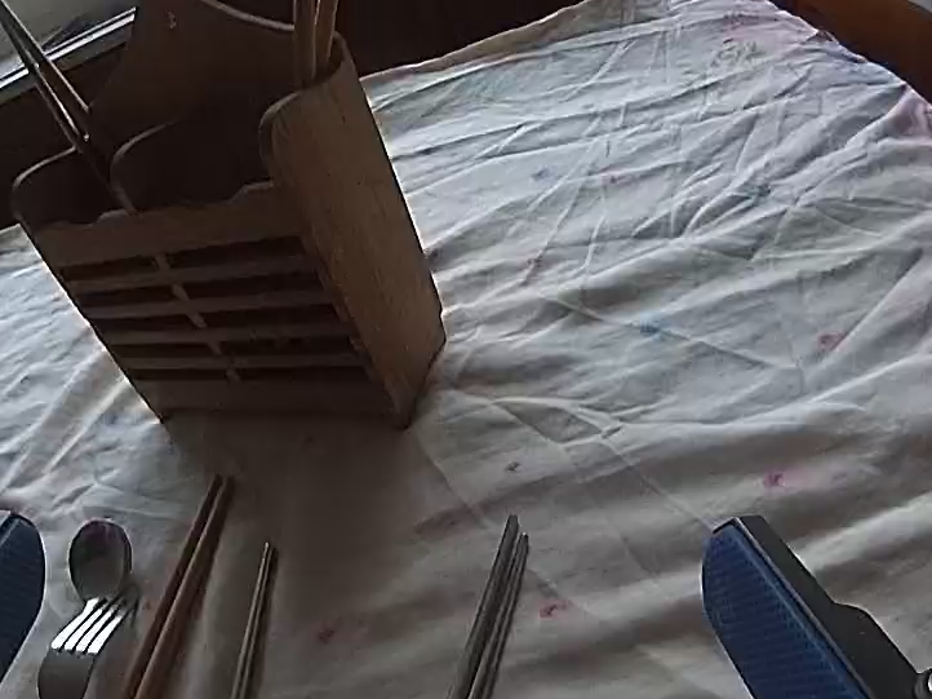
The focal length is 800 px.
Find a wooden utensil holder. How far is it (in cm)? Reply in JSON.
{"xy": [261, 278], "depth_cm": 29.3}
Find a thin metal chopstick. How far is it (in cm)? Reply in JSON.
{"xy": [269, 563], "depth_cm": 28.2}
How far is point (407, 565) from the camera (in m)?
0.261
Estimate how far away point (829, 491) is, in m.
0.211
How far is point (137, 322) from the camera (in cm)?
34.2
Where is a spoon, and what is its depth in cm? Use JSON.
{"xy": [96, 558], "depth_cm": 30.4}
